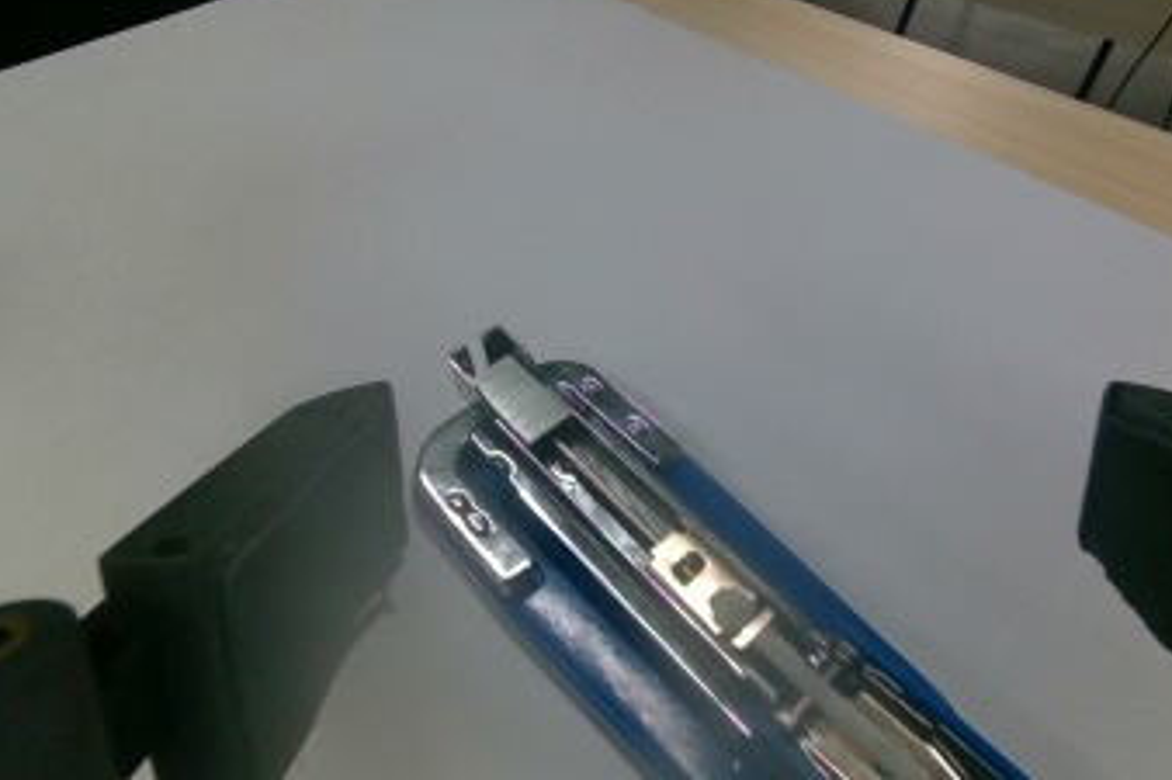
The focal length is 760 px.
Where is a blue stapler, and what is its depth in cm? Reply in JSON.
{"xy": [740, 684], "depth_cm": 13.1}
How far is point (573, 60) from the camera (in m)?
0.338
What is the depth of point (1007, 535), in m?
0.179
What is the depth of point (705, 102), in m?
0.310
